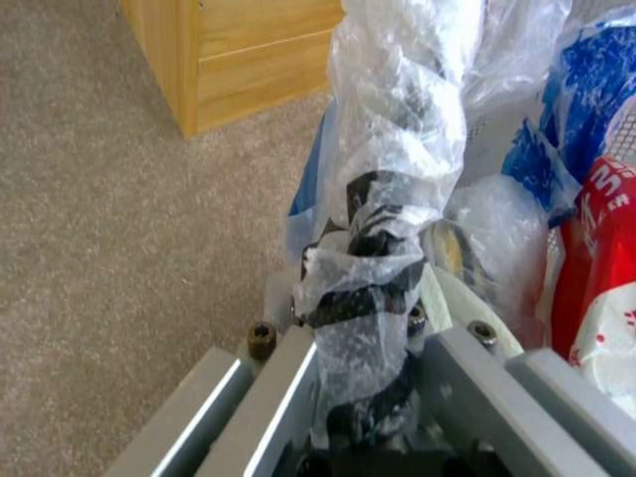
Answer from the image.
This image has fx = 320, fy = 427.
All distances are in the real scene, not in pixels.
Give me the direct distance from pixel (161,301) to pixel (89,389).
Pixel (161,301) and pixel (89,389) are 3.3 in apart.

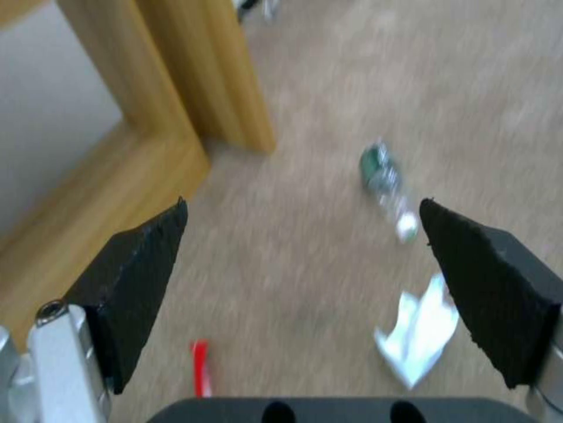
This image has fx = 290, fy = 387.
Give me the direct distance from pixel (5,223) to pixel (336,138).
Pixel (5,223) and pixel (336,138) are 38.1 in apart.

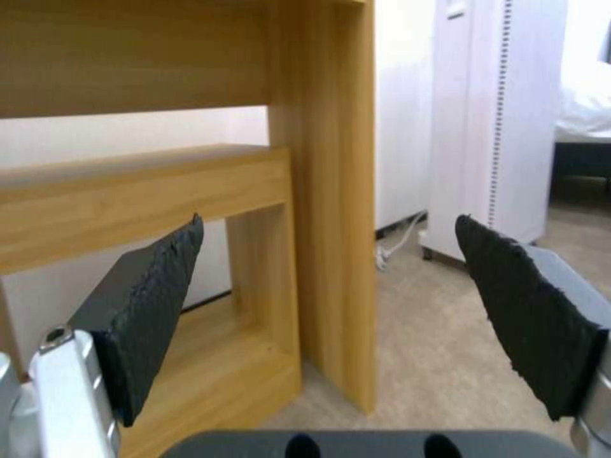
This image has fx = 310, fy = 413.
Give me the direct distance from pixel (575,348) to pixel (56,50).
Pixel (575,348) and pixel (56,50) are 30.3 in apart.

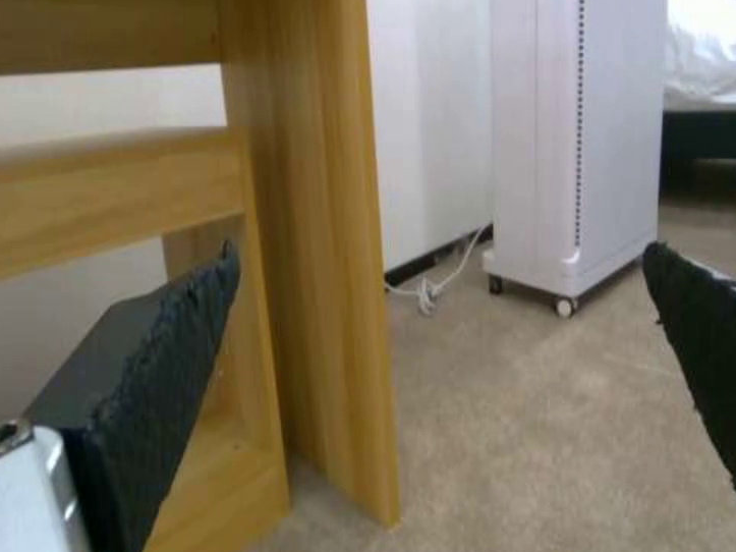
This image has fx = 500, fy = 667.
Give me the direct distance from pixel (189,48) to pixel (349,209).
Pixel (189,48) and pixel (349,209) are 14.8 in apart.

